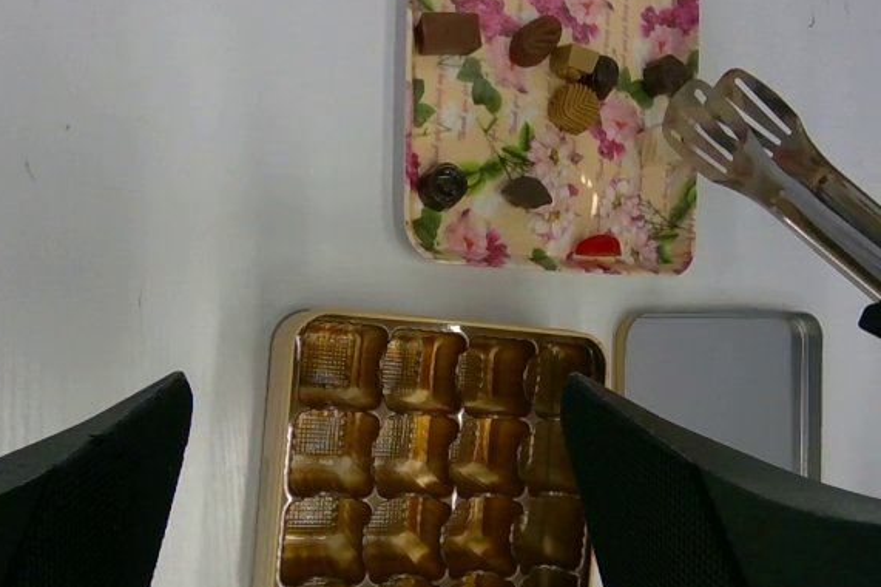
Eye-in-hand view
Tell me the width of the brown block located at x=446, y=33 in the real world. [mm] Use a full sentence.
To grasp the brown block located at x=446, y=33, the gripper must open about 23 millimetres.
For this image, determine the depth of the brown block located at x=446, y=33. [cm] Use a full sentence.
The range from the camera to the brown block located at x=446, y=33 is 35 centimetres.
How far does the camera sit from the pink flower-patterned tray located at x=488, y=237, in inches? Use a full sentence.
In camera coordinates, the pink flower-patterned tray located at x=488, y=237 has a depth of 15 inches.
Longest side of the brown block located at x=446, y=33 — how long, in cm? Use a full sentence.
The physical length of the brown block located at x=446, y=33 comes to roughly 4 centimetres.
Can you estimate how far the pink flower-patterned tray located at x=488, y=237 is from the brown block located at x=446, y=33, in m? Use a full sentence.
The brown block located at x=446, y=33 and the pink flower-patterned tray located at x=488, y=237 sit about 0.12 metres from each other.
